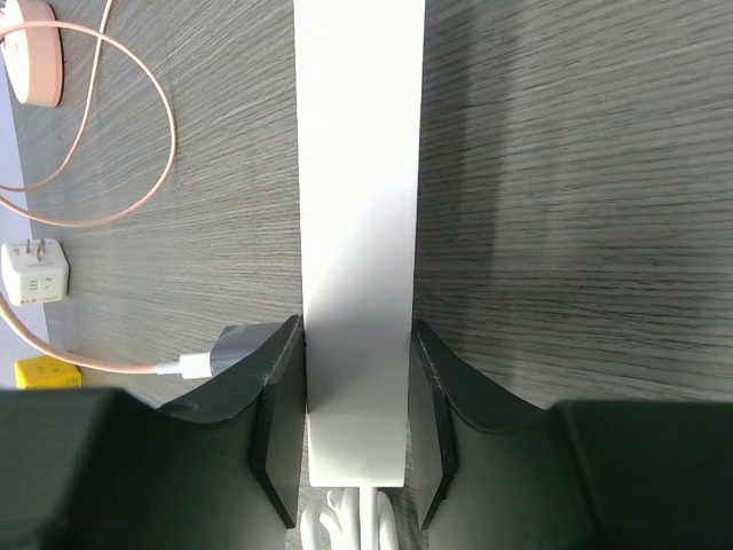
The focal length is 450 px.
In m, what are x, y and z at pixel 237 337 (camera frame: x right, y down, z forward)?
(-0.048, 0.023, 0.166)

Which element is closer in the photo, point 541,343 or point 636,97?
point 636,97

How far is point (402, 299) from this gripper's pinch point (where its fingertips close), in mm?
31

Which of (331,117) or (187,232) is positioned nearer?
(331,117)

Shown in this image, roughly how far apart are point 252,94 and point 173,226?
0.429 feet

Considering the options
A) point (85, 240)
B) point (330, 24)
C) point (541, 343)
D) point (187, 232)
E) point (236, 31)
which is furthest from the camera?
point (85, 240)

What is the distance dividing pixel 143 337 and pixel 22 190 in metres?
0.45

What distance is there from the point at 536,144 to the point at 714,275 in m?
0.06

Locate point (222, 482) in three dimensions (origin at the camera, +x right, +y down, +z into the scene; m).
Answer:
(-0.020, 0.028, 0.061)

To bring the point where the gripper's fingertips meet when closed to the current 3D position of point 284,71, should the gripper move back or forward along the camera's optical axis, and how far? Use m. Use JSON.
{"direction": "forward", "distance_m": 0.059}

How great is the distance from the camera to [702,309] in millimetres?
110

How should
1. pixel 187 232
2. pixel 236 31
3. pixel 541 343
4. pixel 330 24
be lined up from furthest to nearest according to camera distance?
pixel 187 232 → pixel 236 31 → pixel 541 343 → pixel 330 24

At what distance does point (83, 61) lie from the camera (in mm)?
402

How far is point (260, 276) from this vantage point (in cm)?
24.6

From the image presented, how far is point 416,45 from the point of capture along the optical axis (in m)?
0.11

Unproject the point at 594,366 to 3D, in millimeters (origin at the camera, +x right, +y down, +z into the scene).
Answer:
(66, 27, 130)

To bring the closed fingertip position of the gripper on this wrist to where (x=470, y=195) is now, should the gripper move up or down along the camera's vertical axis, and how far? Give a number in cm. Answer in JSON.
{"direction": "up", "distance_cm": 4.4}

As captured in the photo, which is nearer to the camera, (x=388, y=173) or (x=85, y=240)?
(x=388, y=173)

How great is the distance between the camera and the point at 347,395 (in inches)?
5.21

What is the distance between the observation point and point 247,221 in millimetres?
247

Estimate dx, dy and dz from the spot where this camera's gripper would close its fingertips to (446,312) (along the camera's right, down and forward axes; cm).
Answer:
(3.1, -0.4, 1.4)

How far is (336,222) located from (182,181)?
0.710ft

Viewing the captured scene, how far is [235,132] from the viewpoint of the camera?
244 mm

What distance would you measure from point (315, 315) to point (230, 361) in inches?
1.86

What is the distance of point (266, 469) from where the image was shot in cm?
8.0

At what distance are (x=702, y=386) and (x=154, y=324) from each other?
14.39 inches

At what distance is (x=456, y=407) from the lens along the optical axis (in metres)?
0.07
